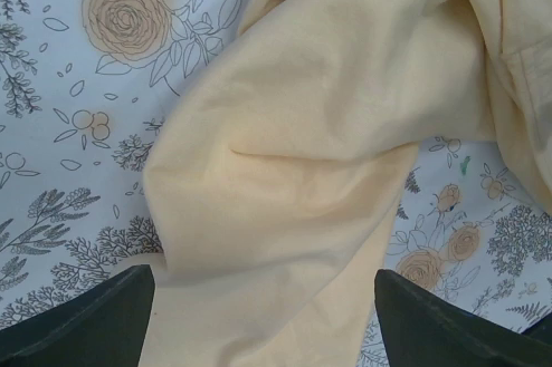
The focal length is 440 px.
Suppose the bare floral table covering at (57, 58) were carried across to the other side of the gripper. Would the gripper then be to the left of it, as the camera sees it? yes
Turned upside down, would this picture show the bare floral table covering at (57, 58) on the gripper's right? yes
